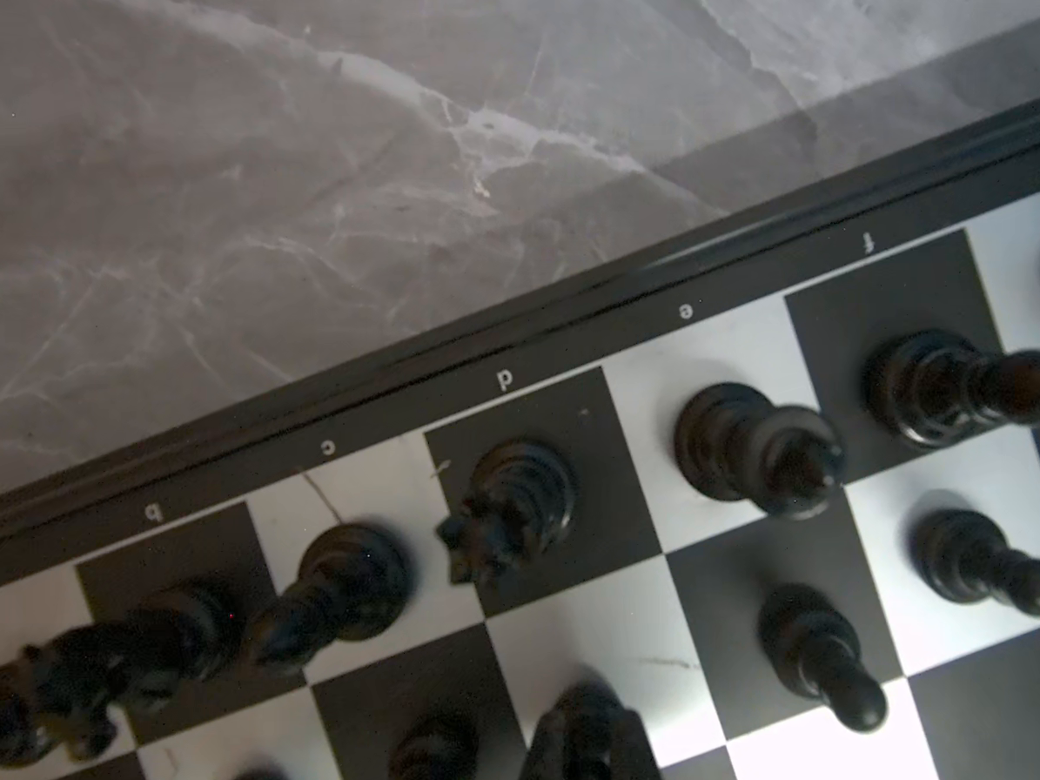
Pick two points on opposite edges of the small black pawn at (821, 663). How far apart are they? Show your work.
Physical size ≈ 2.7 cm
Endpoints: (781, 588), (858, 731)
Apparent size = √((858 - 781)² + (731 - 588)²) = 162 px
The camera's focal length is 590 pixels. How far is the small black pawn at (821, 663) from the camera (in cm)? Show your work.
Distance from the camera = focal length × physical size / apparent size = 590 × 2.7 / 162 = 9.8 cm
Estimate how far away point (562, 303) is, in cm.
10.8
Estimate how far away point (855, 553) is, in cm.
10.9
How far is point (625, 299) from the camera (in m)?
0.11
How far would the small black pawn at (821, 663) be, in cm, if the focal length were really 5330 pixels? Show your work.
Distance from the camera = focal length × physical size / apparent size = 5330 × 2.7 / 162 = 88.8 cm
